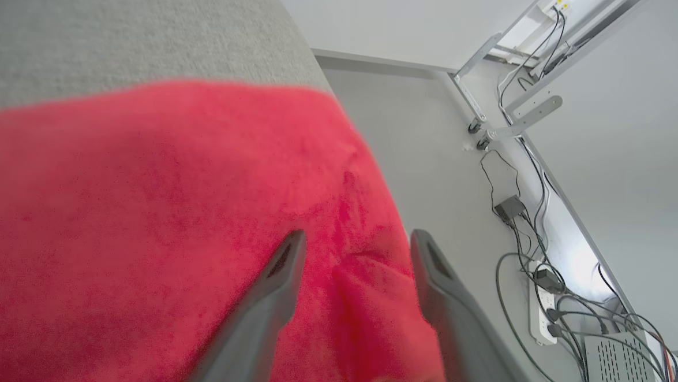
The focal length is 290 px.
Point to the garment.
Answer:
(153,212)

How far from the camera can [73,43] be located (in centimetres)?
15.3

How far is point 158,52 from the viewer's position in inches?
7.19

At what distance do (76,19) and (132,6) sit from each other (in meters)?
0.042

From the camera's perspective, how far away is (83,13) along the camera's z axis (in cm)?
16.8

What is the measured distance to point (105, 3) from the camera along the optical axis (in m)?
0.181

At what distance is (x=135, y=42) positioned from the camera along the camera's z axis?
0.176 m

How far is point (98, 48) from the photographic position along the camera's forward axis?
0.159 meters

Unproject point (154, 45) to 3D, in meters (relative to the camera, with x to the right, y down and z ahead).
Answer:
(-0.120, -0.095, 0.184)

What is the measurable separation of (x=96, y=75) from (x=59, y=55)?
20 mm

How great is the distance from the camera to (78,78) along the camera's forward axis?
144mm

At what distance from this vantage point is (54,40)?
14.8 cm

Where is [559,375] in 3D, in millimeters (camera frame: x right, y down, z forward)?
(550, 461, 674)
